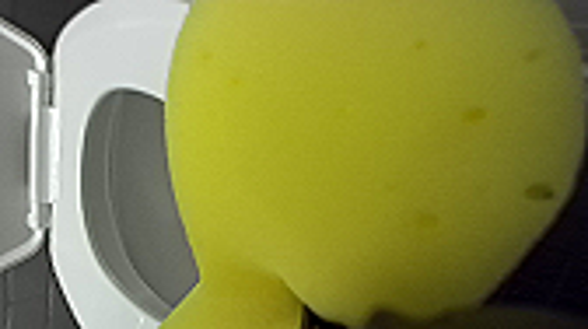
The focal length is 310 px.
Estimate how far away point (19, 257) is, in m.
0.411
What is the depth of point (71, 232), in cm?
39.1
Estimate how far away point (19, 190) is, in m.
0.399
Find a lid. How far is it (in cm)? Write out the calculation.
Location: (26, 211)
Endpoints: (24, 36), (24, 257)
Apparent size = 257 - 36 = 221 px
Actual size ≈ 28.8 cm
Depth = focal length × actual size / apparent size = 310 × 28.8 / 221 = 40.4 cm
